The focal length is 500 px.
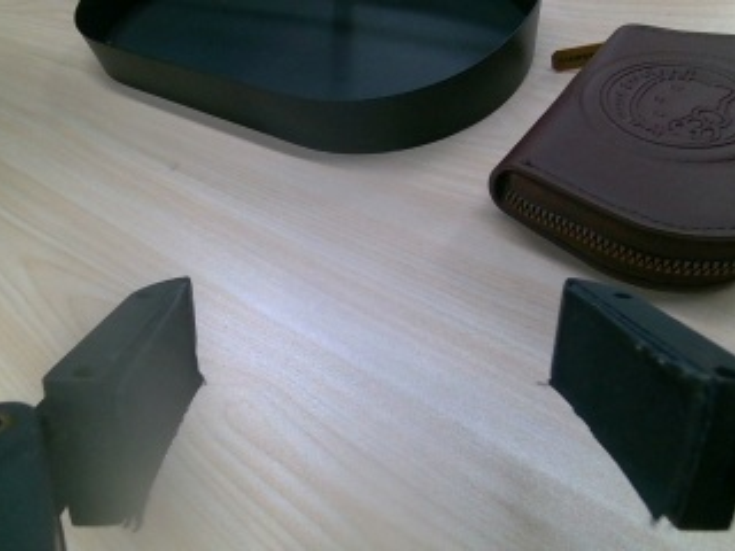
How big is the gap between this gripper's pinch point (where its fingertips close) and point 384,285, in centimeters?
7.2

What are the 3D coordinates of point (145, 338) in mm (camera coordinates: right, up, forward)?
(-33, -9, 72)

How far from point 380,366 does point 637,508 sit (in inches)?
3.12

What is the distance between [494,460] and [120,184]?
8.32 inches

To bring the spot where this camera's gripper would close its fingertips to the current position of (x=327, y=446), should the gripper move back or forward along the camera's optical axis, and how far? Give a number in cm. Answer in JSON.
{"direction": "forward", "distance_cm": 4.1}

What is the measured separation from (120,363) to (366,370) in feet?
0.355

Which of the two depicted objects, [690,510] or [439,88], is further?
[439,88]

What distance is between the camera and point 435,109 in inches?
8.32

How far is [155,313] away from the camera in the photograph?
0.257ft

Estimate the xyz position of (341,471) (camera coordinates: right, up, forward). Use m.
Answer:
(-0.008, -0.059, 0.149)

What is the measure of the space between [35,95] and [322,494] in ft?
1.044

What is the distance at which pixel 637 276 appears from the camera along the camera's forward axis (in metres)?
0.166

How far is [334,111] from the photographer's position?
0.211 m

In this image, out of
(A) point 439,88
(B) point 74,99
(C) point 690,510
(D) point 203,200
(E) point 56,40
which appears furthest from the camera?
(E) point 56,40

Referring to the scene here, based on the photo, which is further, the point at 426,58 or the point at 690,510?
the point at 426,58

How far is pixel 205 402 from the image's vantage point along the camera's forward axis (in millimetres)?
167

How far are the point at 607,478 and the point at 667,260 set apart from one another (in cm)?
6.7

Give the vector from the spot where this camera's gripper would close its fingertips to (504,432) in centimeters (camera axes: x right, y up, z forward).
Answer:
(3.9, -4.0, 3.7)

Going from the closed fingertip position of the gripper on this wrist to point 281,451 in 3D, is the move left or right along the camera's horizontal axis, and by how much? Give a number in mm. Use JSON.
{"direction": "left", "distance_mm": 27}

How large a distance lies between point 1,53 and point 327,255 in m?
0.343

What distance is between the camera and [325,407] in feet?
0.528

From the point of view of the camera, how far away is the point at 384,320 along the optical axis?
0.579 feet

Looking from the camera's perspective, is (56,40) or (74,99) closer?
(74,99)

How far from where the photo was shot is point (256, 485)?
15.0 cm

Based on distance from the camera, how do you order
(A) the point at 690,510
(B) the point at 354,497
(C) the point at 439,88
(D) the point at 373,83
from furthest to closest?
(D) the point at 373,83
(C) the point at 439,88
(B) the point at 354,497
(A) the point at 690,510

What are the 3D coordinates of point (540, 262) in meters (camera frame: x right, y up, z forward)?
(0.060, 0.004, 0.180)

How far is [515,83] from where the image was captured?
0.231m
